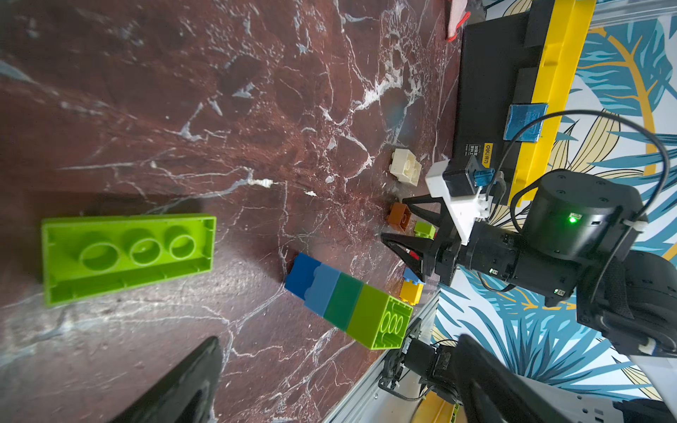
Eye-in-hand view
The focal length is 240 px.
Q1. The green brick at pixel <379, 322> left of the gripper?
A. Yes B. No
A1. B. No

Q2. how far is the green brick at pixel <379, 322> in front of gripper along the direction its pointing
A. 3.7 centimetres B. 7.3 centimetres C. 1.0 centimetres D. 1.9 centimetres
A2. A. 3.7 centimetres

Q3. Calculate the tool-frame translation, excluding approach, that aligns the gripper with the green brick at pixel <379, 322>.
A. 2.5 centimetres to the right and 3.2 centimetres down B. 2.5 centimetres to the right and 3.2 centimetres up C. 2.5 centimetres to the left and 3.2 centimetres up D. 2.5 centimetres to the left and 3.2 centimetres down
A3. A. 2.5 centimetres to the right and 3.2 centimetres down

